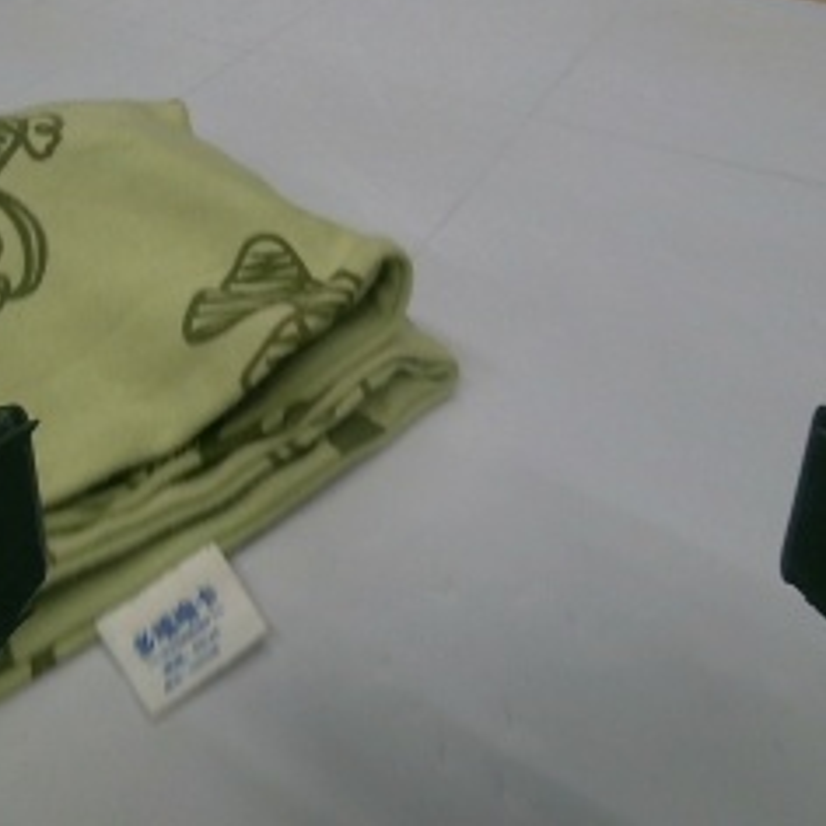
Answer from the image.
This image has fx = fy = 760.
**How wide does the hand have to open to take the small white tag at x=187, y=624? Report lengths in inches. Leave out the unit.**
1.0

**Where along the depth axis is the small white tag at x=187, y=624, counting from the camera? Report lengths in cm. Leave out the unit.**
14.1

